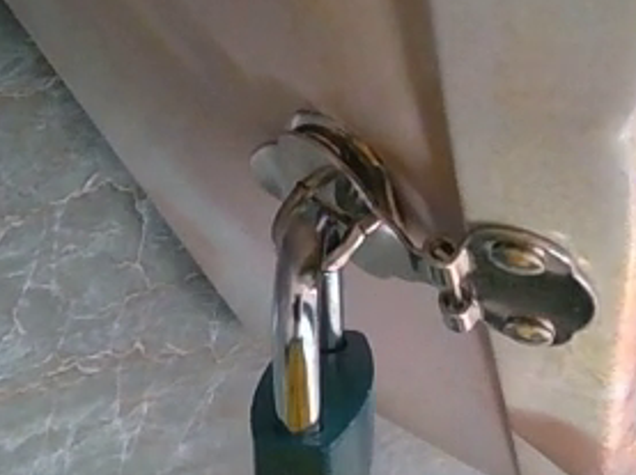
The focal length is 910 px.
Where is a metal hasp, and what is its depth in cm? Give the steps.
Location: (503, 276)
Endpoints: (257, 151), (582, 329)
Size in pixels = √((582 - 257)² + (329 - 151)²) = 371 px
Real size ≈ 3.6 cm
Distance = focal length × real size / size in pixels = 910 × 3.6 / 371 = 8.8 cm
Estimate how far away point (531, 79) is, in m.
0.062
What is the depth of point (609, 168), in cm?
6.5
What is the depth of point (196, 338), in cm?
20.0
